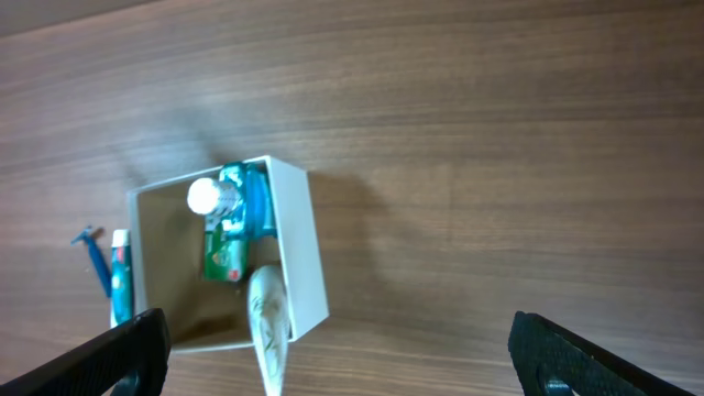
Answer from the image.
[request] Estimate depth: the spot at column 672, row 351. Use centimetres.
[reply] Approximately 34.4 cm.
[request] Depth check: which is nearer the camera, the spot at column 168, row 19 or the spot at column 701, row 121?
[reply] I'd say the spot at column 701, row 121.
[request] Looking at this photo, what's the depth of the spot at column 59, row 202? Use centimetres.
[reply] About 57.3 cm.
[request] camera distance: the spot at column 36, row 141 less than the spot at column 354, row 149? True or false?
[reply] False
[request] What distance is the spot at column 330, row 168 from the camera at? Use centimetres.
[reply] About 45.5 cm.
